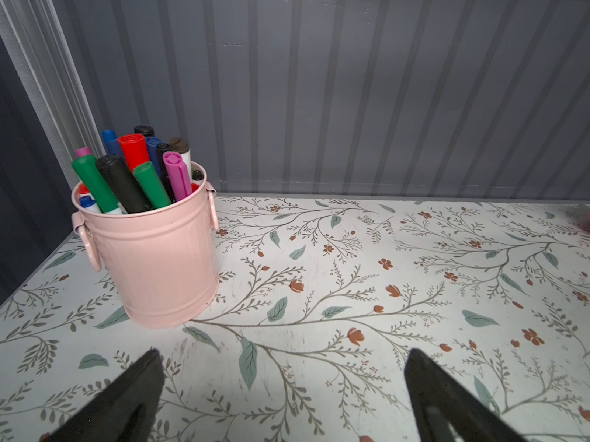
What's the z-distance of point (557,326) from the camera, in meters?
~0.261 m
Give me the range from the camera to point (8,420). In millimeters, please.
~160 mm
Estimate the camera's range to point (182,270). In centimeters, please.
~19.5 cm
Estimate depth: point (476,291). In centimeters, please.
~29.0 cm
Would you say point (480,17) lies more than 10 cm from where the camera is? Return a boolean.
true
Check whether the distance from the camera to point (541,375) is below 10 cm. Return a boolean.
false
